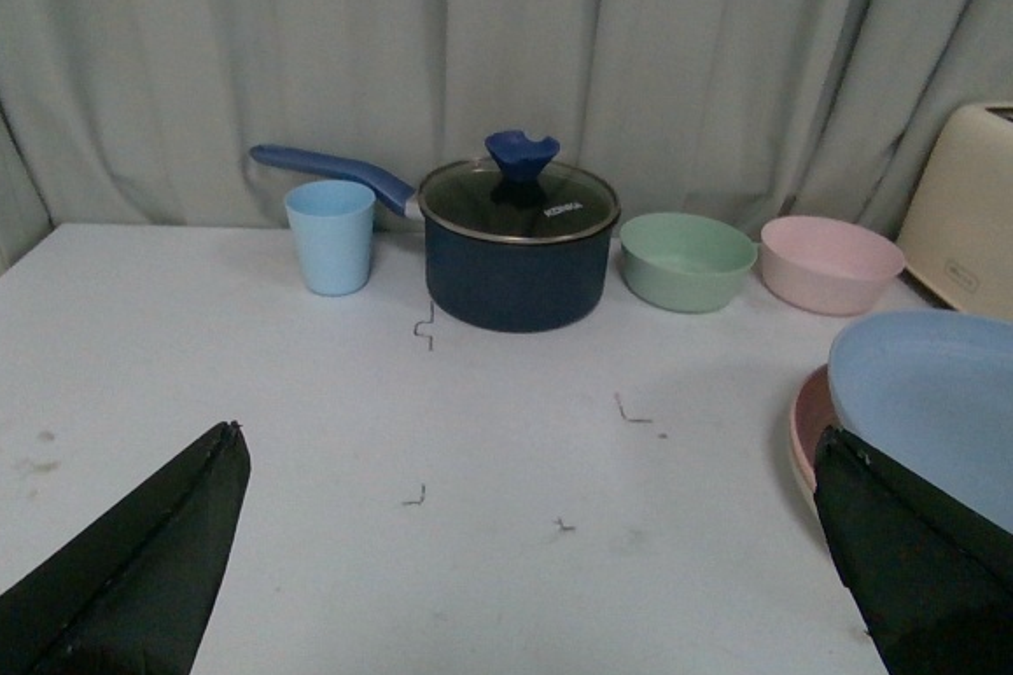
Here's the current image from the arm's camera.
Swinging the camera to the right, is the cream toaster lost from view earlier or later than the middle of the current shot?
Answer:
later
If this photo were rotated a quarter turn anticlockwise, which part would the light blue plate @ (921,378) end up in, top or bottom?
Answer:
top
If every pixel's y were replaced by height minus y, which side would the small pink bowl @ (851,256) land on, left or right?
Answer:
right
